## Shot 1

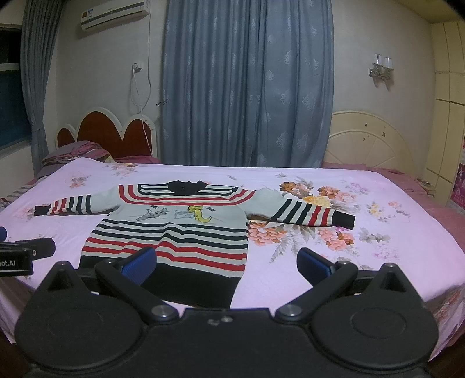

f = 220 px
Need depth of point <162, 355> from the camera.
4.0 cm

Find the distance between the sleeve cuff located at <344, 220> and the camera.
63.7 cm

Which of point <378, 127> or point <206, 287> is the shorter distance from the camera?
point <206, 287>

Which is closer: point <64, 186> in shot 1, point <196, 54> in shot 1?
point <64, 186> in shot 1

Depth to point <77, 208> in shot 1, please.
64.1 cm

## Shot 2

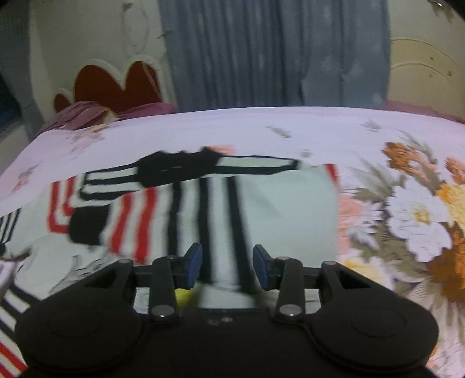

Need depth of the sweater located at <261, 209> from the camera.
26.7 cm

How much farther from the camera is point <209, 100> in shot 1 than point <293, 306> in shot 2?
193.1 cm

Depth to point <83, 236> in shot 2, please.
26.3 cm

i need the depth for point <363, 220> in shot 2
24.3 cm

